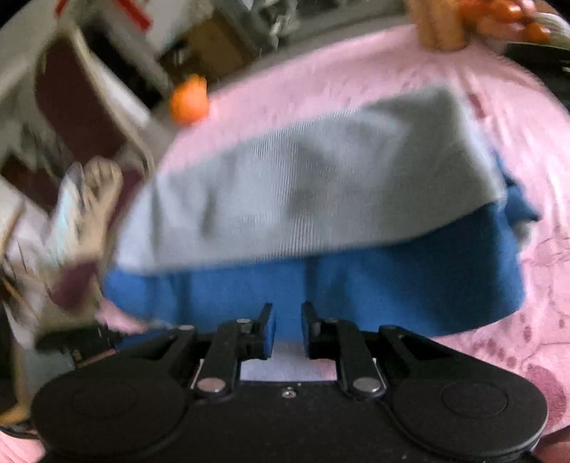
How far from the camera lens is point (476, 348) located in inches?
5.23

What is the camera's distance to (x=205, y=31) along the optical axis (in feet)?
5.110

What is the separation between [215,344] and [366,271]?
0.442ft

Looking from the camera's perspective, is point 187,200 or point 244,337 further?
point 187,200

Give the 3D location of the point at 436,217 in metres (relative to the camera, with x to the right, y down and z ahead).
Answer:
(0.104, -0.020, 0.167)

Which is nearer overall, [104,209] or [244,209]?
[244,209]

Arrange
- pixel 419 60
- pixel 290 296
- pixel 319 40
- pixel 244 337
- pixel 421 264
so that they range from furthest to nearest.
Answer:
pixel 319 40 → pixel 419 60 → pixel 290 296 → pixel 421 264 → pixel 244 337

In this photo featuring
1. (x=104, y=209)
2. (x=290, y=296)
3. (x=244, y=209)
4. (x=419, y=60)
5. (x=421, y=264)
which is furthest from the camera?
(x=104, y=209)

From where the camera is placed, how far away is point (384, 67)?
33.5 cm

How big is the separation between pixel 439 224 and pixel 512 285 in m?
0.069

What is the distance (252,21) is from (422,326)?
2399 mm

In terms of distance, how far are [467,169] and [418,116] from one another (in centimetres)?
8.6

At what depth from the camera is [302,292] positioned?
0.664 ft

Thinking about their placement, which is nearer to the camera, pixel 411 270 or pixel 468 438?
pixel 468 438

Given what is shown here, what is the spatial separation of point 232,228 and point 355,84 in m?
0.293

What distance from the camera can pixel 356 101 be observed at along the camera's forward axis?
1.045ft

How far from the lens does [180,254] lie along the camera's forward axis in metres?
0.271

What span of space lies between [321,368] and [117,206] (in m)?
0.514

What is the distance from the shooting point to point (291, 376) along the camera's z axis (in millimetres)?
184

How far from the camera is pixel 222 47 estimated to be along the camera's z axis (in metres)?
1.705

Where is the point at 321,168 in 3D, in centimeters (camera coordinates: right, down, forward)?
(2.9, -7.0, 23.4)

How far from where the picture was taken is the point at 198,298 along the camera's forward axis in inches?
9.45

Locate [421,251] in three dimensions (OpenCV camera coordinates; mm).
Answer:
(92, 4, 170)
